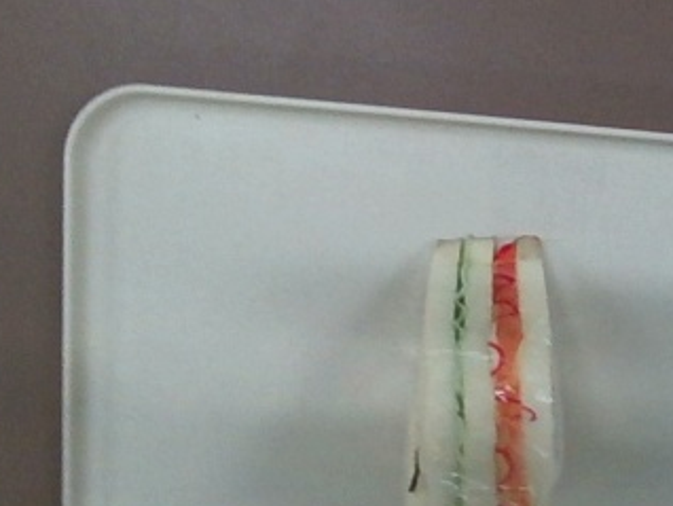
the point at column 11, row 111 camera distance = 15.0 in.
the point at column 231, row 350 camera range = 15.2 in.
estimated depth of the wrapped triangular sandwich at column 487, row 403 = 12.2 in.
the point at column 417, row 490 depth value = 12.2 in.
